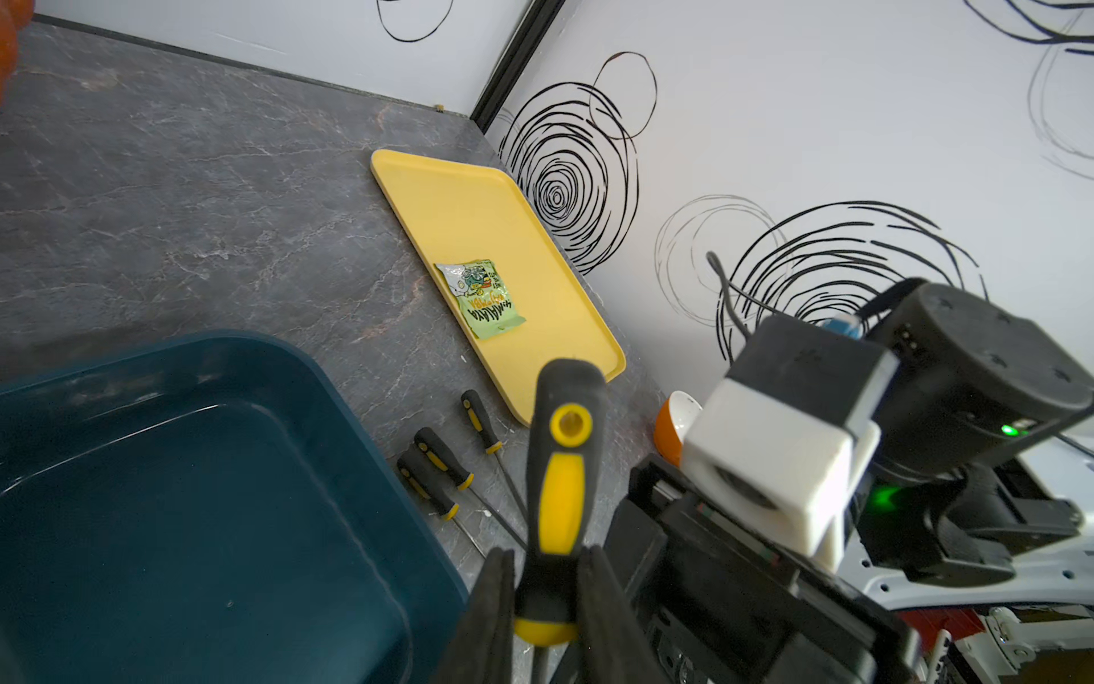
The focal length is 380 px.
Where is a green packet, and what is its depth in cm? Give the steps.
Location: (483, 296)
Opposite edges: (462, 264), (501, 333)
Size in pixels = sqrt((501 - 462)^2 + (333 - 264)^2) = 79 px
Physical size ≈ 9.4 cm
Depth = focal length * physical size / size in pixels = 380 * 9.4 / 79 = 45.2 cm
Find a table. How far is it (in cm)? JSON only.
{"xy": [176, 178], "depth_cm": 31.5}
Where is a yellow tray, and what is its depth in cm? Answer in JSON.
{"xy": [473, 195], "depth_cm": 57.8}
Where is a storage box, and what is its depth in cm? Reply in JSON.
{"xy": [195, 509], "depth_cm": 22.2}
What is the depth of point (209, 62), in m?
0.395
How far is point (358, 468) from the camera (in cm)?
25.0
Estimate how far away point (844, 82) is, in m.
0.494
